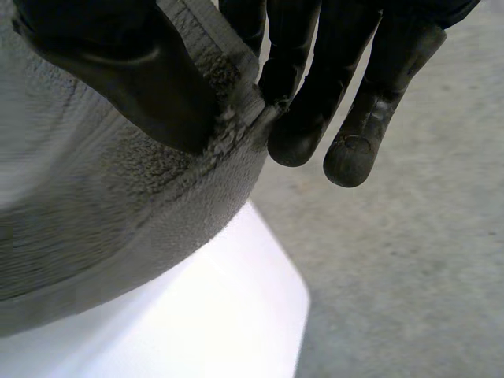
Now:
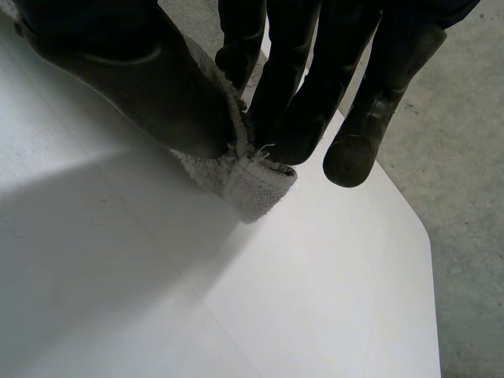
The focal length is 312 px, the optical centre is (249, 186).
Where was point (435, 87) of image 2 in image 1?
[313, 174]
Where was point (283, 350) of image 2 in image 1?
out of view
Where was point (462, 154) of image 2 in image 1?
[335, 230]
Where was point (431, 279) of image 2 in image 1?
[298, 343]
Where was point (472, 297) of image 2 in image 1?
[347, 351]
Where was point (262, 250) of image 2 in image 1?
[100, 349]
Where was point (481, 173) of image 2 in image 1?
[349, 247]
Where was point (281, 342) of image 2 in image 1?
out of view
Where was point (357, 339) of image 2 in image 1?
out of view
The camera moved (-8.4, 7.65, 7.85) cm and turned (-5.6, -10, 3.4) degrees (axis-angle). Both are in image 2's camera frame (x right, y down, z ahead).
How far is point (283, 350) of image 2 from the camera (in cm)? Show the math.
Same point in image 1: out of view, so can't triangulate
Depth by eye ≈ 19.5 cm
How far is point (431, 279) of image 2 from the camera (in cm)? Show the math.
Same point in image 1: (298, 343)
Lens distortion: small
With the camera's turn undone = (298, 343) rotated by (5.6, 10, -3.4) degrees = (361, 308)
Disparity in x = 361 − 431 = -70 px
Pixels from centre = 361 − 249 = 112 px
Depth = (focal length × move right − pixels from centre × move ahead) ÷ disparity = (312 × (-8.4) − 112 × 7.85) ÷ (-70) = (-2620.8 − 879.2) ÷ (-70) = -3500 ÷ (-70) = 50.0 cm
